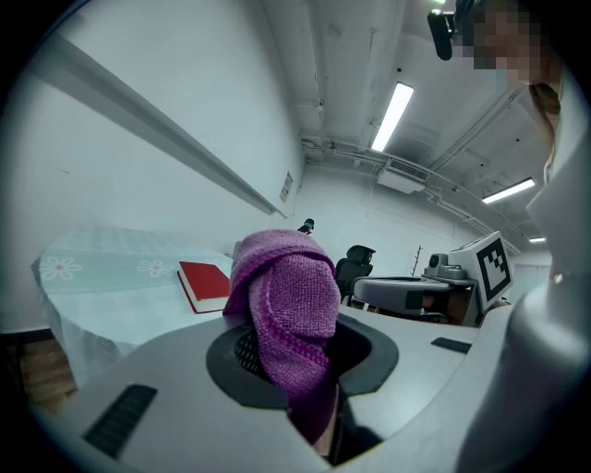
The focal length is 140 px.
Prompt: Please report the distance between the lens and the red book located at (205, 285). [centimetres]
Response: 39

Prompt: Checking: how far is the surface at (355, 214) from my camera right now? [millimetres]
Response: 2972

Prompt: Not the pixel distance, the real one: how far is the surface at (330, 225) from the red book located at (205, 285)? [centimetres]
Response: 288

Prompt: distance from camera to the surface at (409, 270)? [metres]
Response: 2.66

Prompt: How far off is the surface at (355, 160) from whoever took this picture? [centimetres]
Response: 274

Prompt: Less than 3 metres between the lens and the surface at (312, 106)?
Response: Yes

